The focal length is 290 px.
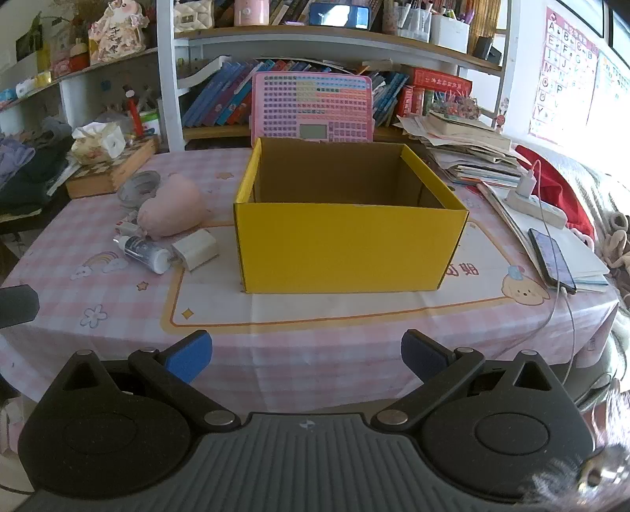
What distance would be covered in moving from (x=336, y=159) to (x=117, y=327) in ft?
1.295

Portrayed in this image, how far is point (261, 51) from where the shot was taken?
2.476 feet

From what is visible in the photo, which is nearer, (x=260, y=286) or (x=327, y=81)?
(x=260, y=286)

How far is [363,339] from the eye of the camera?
296 mm

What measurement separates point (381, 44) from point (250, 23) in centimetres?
38.3

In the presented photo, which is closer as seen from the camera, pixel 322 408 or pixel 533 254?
pixel 322 408

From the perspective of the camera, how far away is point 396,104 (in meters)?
0.759

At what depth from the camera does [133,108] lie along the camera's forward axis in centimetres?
64.3

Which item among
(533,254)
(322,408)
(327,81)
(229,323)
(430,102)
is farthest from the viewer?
(430,102)

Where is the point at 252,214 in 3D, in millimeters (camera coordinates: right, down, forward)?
(-47, -44, 267)

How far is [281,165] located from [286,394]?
0.336m

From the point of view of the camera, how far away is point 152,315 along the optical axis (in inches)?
12.03

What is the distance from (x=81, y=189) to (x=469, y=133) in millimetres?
943

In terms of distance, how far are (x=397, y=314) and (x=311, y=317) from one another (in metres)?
0.099

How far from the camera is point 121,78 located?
0.774 meters

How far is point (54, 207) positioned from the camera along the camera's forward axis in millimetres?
489

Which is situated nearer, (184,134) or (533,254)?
(533,254)

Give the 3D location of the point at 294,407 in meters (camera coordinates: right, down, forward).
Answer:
(-0.012, 0.181, 0.336)

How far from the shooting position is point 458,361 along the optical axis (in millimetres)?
77

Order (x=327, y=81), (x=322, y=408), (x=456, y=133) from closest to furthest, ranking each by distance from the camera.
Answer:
1. (x=322, y=408)
2. (x=456, y=133)
3. (x=327, y=81)

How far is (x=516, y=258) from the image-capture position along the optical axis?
0.415 metres

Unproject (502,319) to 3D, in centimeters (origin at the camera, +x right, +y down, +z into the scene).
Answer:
(25.8, 7.4, 31.6)

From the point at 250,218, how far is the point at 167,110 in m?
0.601
